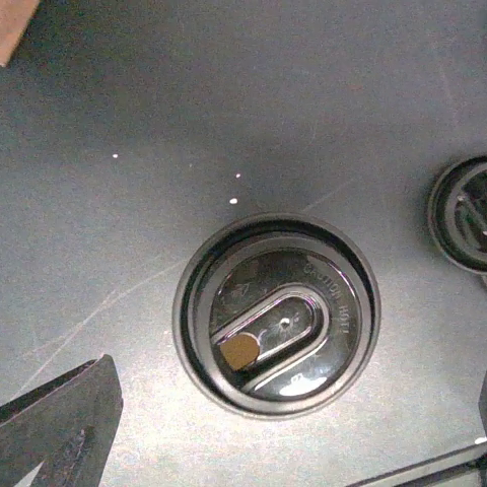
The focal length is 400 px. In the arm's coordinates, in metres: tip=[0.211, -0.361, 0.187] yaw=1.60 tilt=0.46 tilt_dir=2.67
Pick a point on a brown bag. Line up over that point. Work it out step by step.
Brown bag: pixel (1, 20)
Spot straight below the gripper: (265, 323)
Gap right in the image ≈ -0.134 m
Gap up in the image ≈ 0.153 m
Image right, in the arm's axes = (cos(yaw), sin(yaw)) = (cos(1.60), sin(1.60)) = (-0.029, 1.000)
Image up, in the arm's axes = (-sin(yaw), cos(yaw)) = (-1.000, -0.029)
Move = gap right × image right + gap up × image up = -0.134 × (-0.029, 1.000) + 0.153 × (-1.000, -0.029) = (-0.149, -0.138) m
Target = tip + move = (0.211, -0.361) + (-0.149, -0.138) = (0.062, -0.499) m
Length of the move = √((-0.149)² + (-0.138)²) = 0.203 m
Lined up to begin with (within 0.02 m)? 0.203 ≥ 0.02, so no
